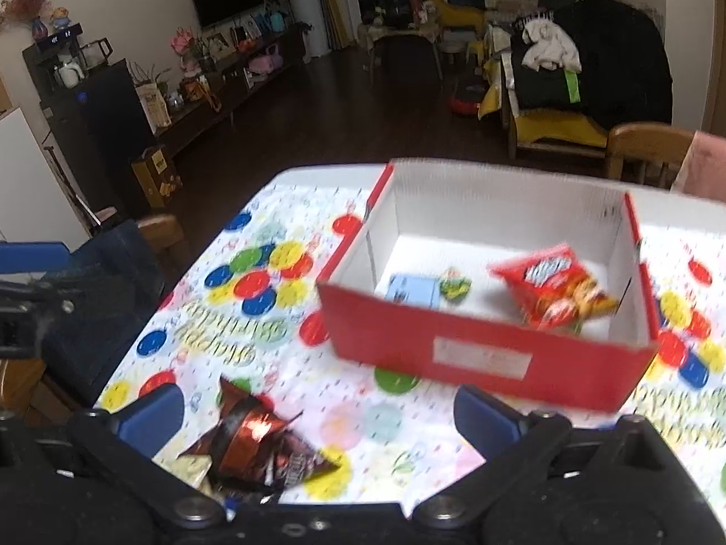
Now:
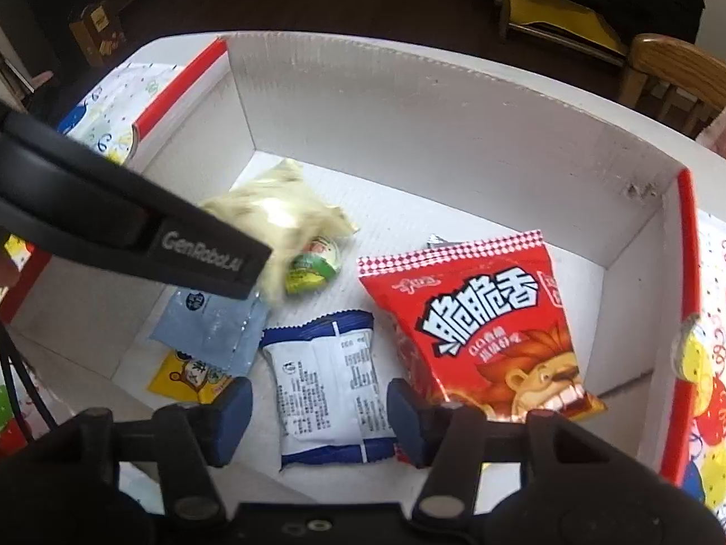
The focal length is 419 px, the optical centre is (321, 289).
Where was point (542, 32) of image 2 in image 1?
[544, 146]
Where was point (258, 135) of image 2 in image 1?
[402, 224]
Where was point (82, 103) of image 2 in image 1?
[245, 211]
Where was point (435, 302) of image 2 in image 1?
[527, 270]
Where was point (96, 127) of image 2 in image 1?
[269, 225]
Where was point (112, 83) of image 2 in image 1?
[267, 198]
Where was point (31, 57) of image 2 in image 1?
[94, 192]
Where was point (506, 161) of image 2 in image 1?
[542, 215]
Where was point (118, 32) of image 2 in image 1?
[174, 176]
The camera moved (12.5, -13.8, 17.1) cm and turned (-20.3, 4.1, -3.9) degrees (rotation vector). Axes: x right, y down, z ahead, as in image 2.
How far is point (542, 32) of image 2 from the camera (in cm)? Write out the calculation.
Same point in image 1: (544, 146)
Lens distortion: too large to triangulate
Depth: about 132.2 cm
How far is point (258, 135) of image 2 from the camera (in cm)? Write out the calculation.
Same point in image 1: (402, 224)
Lens distortion: too large to triangulate
Depth: about 29.2 cm
